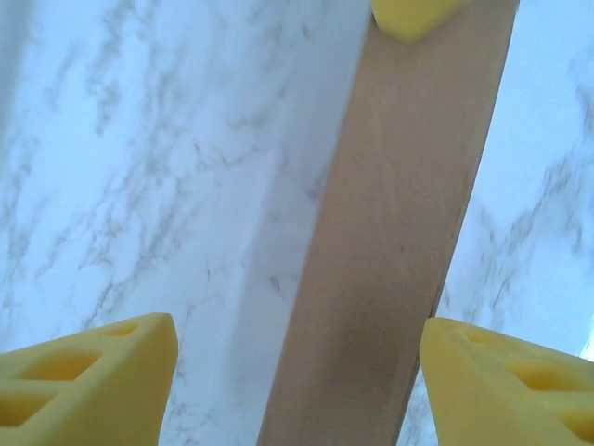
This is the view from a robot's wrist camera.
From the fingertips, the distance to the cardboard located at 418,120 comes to nine centimetres.
